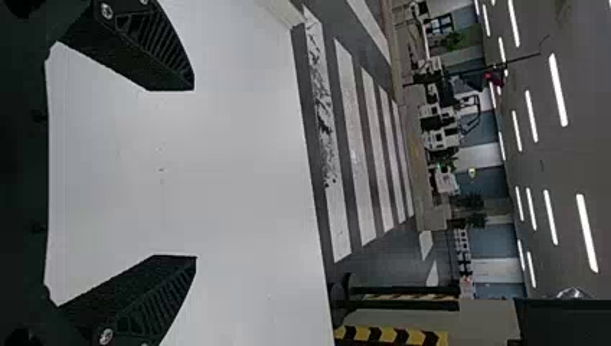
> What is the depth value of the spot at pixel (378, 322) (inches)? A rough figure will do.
Approx. 99 inches
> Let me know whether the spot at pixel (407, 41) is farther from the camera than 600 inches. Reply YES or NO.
NO
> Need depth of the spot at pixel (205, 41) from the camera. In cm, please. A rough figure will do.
Approx. 47 centimetres
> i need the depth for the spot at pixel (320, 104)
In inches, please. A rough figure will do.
Approx. 110 inches
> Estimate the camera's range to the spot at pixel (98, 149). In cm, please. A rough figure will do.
Approx. 30 centimetres
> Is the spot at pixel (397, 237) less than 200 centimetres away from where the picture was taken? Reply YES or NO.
NO
